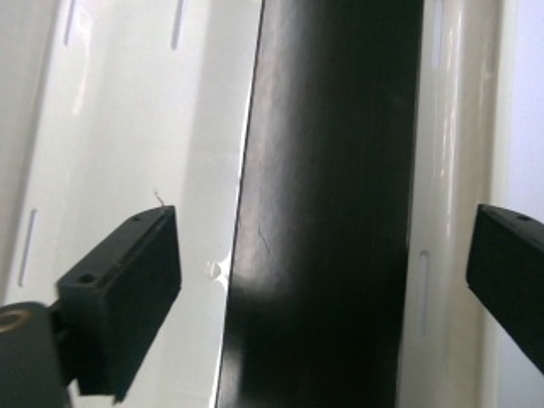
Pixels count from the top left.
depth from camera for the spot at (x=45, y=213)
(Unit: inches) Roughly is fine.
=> About 7 inches
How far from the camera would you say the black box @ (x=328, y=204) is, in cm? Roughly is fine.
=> About 10 centimetres
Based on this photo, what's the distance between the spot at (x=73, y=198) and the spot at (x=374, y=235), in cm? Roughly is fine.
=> About 14 centimetres
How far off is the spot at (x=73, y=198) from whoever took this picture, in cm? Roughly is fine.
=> About 17 centimetres
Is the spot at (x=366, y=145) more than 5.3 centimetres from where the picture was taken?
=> Yes
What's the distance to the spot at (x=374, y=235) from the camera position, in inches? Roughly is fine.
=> About 4 inches
